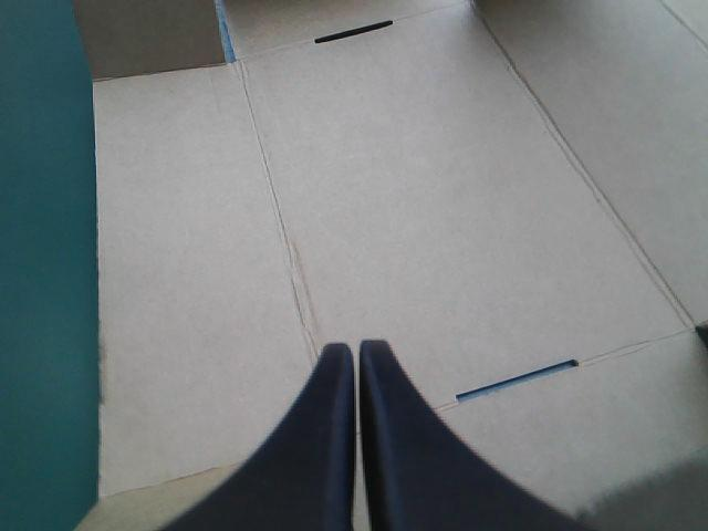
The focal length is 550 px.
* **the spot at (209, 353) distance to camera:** 0.276 meters
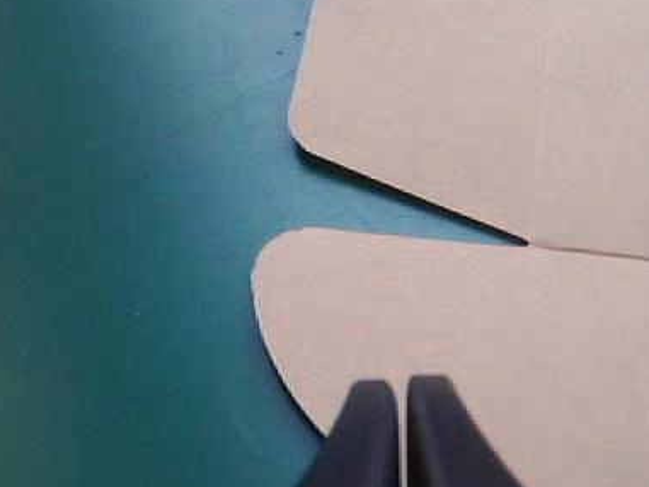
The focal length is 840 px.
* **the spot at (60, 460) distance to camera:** 0.276 meters
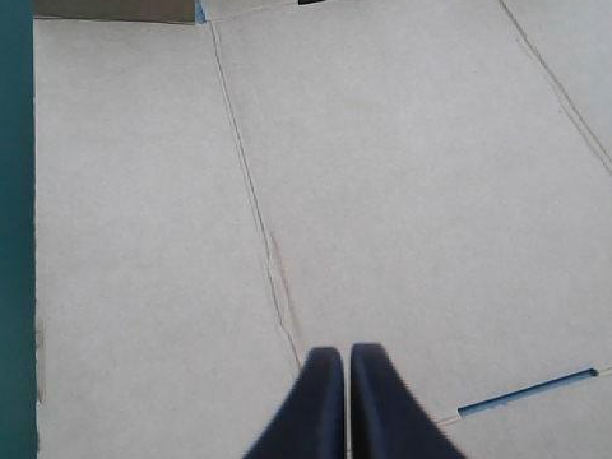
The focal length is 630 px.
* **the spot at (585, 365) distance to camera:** 0.258 meters
